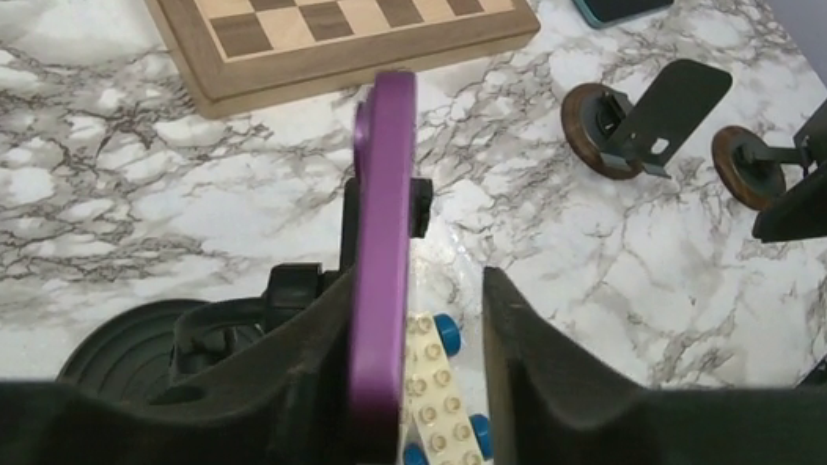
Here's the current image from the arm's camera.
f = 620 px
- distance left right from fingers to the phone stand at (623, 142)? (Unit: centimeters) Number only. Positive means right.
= +14.1
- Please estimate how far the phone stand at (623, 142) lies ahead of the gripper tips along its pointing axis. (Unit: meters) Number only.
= 0.270
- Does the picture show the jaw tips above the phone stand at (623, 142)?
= no
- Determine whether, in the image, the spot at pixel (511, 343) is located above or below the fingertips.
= below
